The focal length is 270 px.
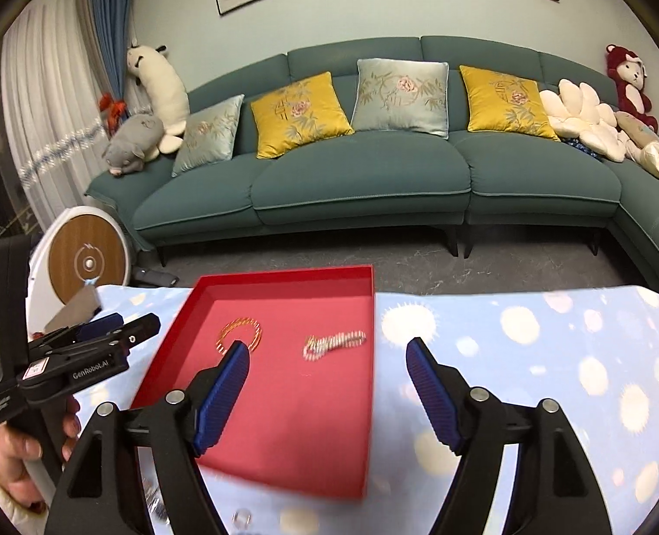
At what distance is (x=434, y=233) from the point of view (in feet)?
3.442

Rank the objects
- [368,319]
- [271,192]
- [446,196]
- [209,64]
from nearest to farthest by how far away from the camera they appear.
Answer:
[368,319]
[446,196]
[271,192]
[209,64]

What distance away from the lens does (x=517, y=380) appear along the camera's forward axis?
19.7 cm

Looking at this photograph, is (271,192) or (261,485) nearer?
(261,485)

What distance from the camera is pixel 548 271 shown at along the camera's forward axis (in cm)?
75.3

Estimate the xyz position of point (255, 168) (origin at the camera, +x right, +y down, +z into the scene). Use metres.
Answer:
(-0.286, -0.383, 0.955)

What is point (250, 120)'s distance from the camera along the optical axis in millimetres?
1158

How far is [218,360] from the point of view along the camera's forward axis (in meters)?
0.290

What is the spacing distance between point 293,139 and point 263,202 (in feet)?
1.196

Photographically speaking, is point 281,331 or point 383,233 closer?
point 281,331

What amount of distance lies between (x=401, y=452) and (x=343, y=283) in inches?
7.93

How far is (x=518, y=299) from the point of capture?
270mm

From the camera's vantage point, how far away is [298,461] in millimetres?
187

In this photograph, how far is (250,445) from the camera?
8.02 inches

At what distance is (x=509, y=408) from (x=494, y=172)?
2.598 feet

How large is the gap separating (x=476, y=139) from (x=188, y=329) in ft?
3.319

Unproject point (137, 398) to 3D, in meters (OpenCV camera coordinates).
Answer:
(-0.204, 0.139, 0.203)
